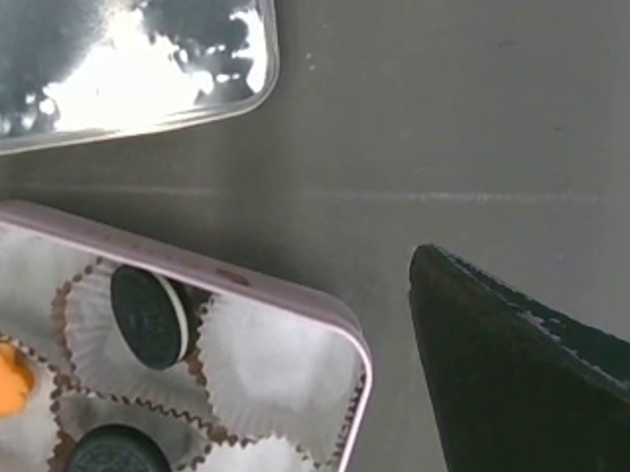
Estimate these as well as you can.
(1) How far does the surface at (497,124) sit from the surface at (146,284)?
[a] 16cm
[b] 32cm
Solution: [a] 16cm
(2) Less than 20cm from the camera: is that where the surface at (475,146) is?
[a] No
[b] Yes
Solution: [a] No
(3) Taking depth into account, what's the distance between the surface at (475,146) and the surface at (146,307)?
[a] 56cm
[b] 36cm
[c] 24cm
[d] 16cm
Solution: [d] 16cm
